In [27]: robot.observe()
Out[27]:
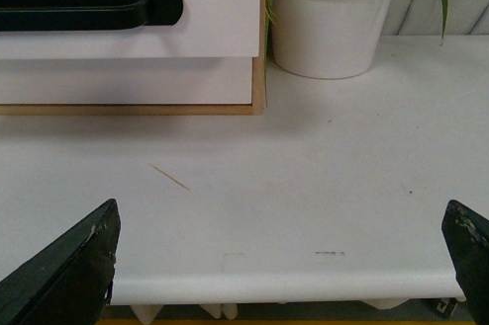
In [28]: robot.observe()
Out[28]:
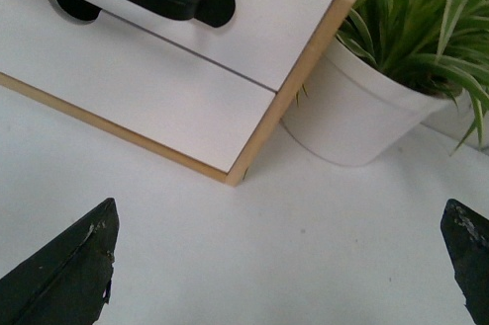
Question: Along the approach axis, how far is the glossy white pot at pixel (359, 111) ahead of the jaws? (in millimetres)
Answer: 264 mm

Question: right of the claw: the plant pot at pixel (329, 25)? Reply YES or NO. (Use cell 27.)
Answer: YES

